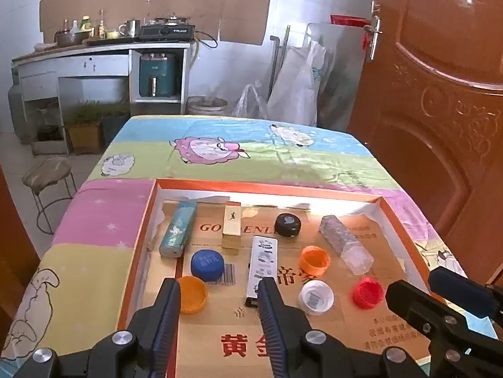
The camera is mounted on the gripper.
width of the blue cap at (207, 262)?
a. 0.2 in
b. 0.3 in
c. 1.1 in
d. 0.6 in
c

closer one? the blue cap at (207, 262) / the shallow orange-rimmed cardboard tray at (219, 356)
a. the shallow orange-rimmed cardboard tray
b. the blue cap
a

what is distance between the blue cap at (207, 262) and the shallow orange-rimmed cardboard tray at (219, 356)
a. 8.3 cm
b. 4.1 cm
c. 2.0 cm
a

